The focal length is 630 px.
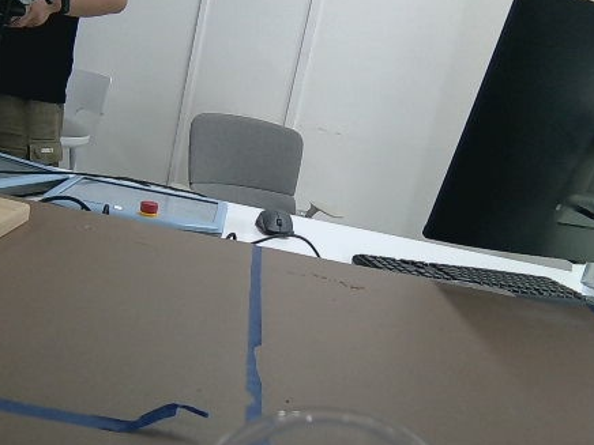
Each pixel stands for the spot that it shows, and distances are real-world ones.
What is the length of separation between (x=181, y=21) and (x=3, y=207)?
204.0 centimetres

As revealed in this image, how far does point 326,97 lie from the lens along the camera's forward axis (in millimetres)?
2576

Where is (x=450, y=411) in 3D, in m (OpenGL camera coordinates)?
(0.103, -0.127, -0.428)

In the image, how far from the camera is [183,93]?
252.0 centimetres

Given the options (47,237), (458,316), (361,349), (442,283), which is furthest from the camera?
(442,283)

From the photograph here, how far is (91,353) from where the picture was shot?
38.9 centimetres

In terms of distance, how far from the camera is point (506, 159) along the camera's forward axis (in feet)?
2.571

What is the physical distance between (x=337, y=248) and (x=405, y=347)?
696 mm

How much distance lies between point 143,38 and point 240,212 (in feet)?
4.673

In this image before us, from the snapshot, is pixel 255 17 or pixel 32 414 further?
pixel 255 17

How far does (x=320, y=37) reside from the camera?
2.514 metres

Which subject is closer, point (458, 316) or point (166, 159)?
point (458, 316)

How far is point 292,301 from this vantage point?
0.565m

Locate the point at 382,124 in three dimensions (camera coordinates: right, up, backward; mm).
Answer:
(349, 404, -2626)

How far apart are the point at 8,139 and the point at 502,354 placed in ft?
4.683

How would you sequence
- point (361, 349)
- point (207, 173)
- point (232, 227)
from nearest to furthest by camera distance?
point (361, 349) → point (232, 227) → point (207, 173)

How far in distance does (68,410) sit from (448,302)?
1.455 ft

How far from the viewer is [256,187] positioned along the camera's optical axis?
2.276m

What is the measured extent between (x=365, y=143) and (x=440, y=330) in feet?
6.911

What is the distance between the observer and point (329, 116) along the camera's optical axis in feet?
8.520

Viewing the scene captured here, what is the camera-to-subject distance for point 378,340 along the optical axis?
1.712ft

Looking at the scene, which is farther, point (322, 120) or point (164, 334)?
point (322, 120)

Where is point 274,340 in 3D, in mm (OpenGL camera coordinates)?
(-17, -89, -473)
